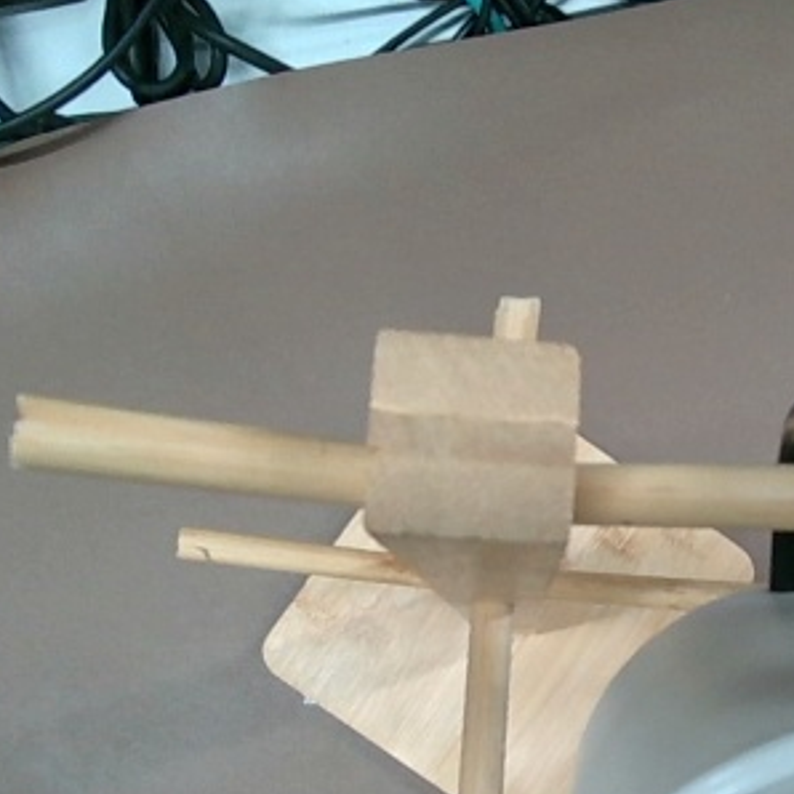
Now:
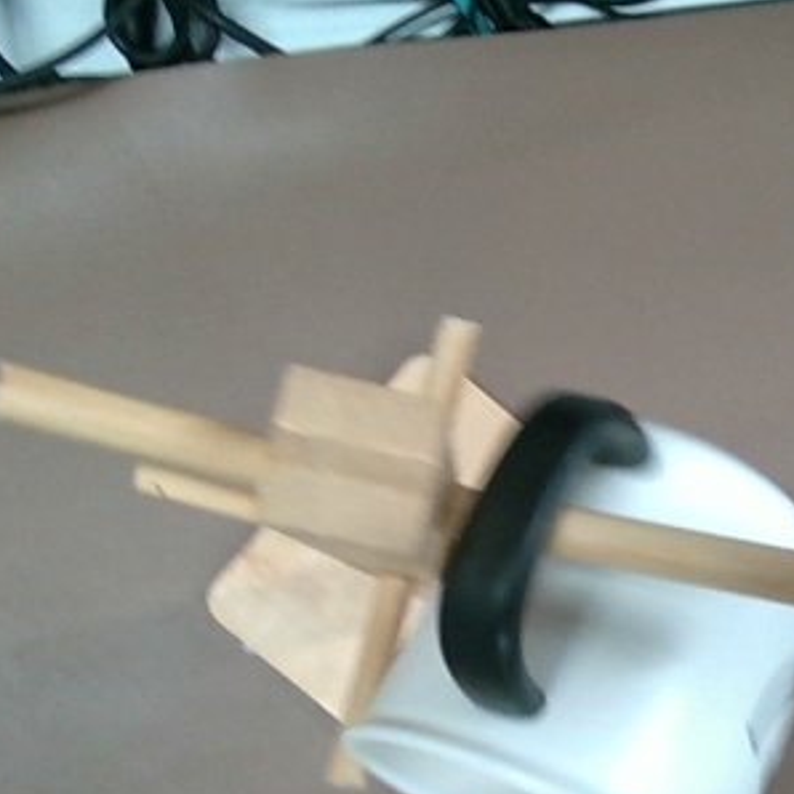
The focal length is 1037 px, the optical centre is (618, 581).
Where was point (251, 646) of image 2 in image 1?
[312, 697]
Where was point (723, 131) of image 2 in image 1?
[761, 108]
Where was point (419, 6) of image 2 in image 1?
[429, 10]
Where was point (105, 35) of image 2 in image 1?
[108, 70]
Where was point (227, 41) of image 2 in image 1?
[234, 63]
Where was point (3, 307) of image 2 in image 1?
[23, 363]
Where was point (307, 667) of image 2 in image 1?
[373, 714]
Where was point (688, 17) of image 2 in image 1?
out of view
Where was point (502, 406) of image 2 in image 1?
hidden
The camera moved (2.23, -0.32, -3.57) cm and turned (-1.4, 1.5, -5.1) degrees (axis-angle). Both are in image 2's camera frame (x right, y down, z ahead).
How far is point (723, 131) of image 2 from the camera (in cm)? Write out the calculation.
Same point in image 1: (761, 108)
Lens distortion: small
Corrected for the turn = (761, 108) rotated by (1.4, -1.5, 5.1) degrees = (778, 93)
Disparity in x = 778 - 723 = 55 px
Pixels from centre = 778 - 618 = 160 px
Depth = (focal length * move right - pixels from centre * move ahead) / disparity = (1037 * 2.23 - 160 * (-3.57)) / 55 = (2312.51 - (-571.2)) / 55 = 2883.71 / 55 = 52.4 cm
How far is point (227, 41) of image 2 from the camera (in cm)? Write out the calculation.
Same point in image 1: (234, 63)
Lens distortion: small
Corrected for the turn = (234, 63) rotated by (1.4, -1.5, 5.1) degrees = (248, -8)
Disparity in y = -8 - 41 = -49 px
Pixels from centre = -8 - 581 = -589 px
Depth = (focal length * move down - pixels from centre * move ahead) / disparity = (1037 * (-0.32) - (-589) * (-3.57)) / (-49) = (-331.84 - 2102.73) / (-49) = -2434.57 / (-49) = 49.7 cm
